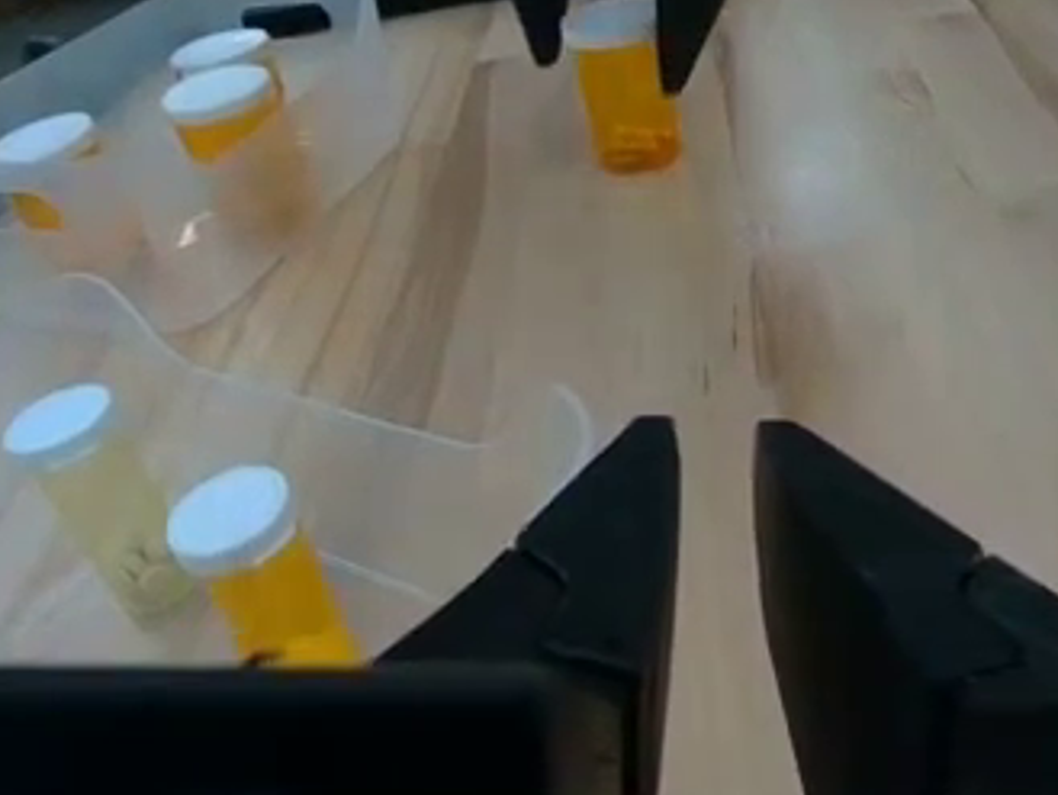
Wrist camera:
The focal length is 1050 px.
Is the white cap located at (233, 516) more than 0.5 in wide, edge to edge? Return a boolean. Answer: true
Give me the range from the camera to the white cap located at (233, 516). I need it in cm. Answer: 22.0 cm
